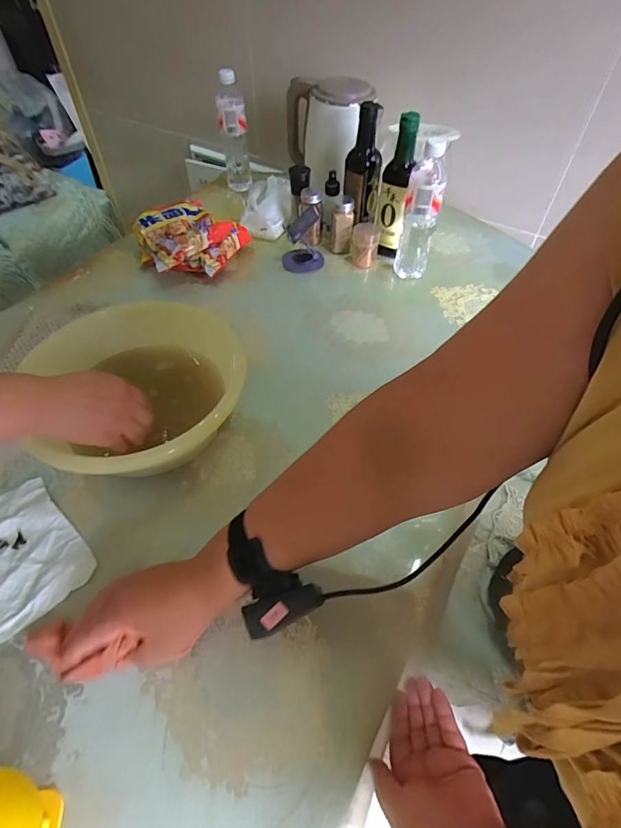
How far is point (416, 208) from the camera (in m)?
0.75
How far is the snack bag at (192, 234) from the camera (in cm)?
86.8
